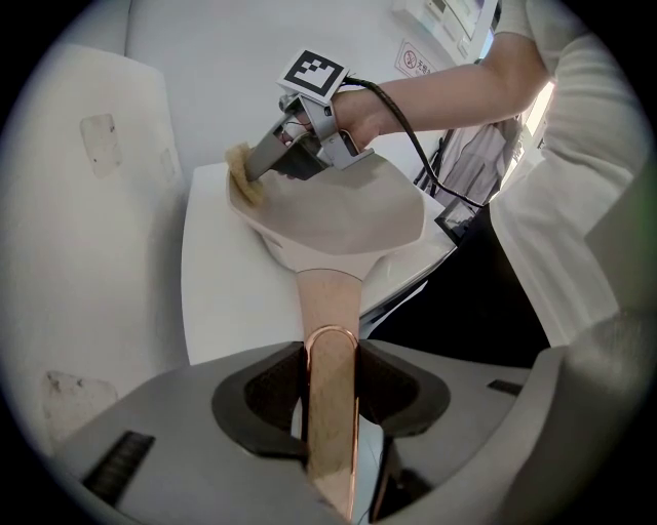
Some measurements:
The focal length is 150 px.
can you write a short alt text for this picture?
a gripper holds a pan by its handle while a hand-held device presses a yellowish sponge against the inside of it.
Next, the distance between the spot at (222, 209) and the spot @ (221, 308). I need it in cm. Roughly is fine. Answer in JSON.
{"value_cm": 15}
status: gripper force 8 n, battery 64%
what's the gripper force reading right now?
the gripper force is 8 n.
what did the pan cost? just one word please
unknown
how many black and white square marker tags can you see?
there's one black and white square tag in view.
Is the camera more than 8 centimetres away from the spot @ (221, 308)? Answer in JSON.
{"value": true}
